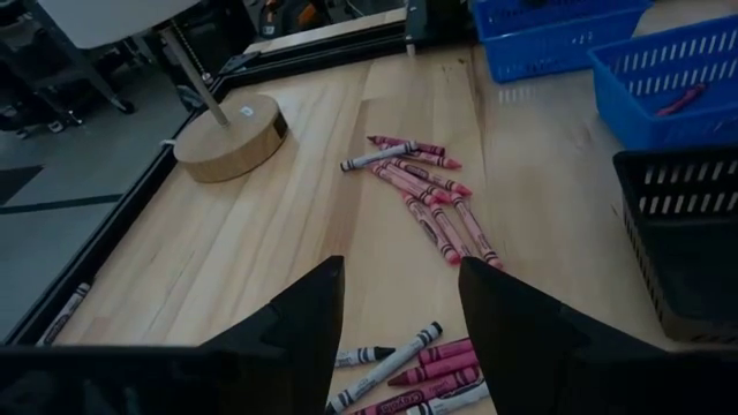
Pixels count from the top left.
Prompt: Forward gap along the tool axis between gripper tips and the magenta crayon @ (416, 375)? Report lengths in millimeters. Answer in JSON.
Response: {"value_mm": 77}

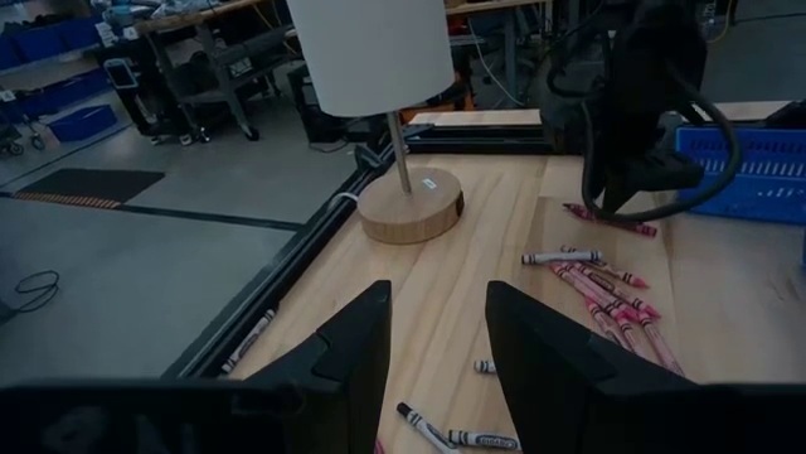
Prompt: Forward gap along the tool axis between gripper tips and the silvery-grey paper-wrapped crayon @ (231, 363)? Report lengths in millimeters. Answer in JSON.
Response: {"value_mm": 227}

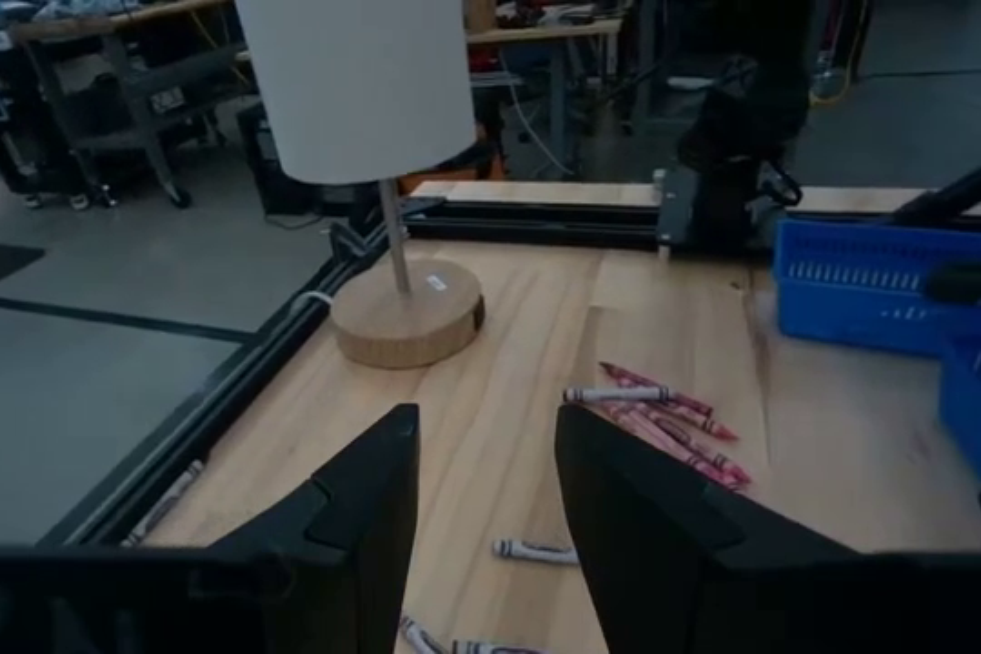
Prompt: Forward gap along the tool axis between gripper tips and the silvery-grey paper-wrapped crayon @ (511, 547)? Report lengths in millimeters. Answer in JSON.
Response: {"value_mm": 184}

